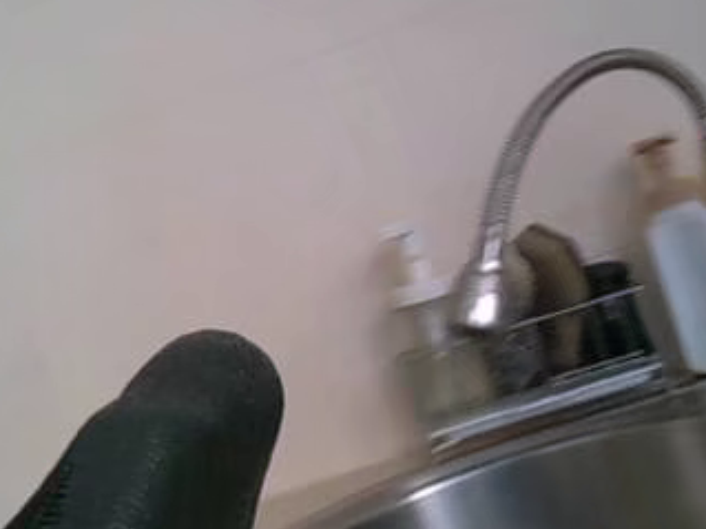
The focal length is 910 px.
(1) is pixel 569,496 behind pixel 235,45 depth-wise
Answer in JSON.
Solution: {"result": false}
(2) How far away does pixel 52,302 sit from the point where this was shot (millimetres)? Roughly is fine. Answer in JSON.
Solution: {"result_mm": 849}
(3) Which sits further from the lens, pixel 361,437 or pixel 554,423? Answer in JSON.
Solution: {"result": "pixel 361,437"}
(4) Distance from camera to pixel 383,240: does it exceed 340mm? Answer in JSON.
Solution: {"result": true}
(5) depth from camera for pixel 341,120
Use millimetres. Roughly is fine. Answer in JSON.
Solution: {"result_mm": 805}
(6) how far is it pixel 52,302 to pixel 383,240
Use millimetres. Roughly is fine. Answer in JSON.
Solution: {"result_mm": 310}
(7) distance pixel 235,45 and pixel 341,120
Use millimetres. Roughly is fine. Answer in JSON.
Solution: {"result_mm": 121}
